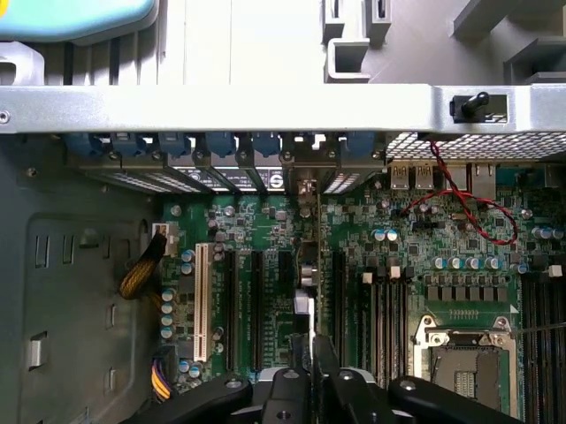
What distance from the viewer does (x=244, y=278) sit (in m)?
0.268

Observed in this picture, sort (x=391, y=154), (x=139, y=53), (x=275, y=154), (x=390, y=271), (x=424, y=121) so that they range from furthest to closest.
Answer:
1. (x=139, y=53)
2. (x=390, y=271)
3. (x=391, y=154)
4. (x=275, y=154)
5. (x=424, y=121)

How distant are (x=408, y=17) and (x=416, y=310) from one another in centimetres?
24.1

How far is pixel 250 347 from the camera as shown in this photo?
26.4cm

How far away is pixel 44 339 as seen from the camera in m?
0.152

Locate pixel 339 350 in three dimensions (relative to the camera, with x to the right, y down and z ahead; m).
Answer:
(0.043, 0.100, 0.259)

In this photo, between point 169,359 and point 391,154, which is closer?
point 391,154

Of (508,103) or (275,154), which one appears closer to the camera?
(508,103)

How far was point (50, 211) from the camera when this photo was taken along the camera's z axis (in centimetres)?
15.5

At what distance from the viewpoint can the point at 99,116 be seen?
0.121 metres

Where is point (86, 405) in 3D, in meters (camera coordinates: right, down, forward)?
(-0.105, 0.101, 0.184)

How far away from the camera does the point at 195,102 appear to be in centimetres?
12.0

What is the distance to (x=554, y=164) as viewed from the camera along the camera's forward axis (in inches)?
9.47

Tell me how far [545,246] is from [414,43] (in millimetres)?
193

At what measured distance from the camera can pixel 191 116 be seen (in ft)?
0.395

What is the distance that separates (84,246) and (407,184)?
212 millimetres

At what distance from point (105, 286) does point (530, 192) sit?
1.011 feet

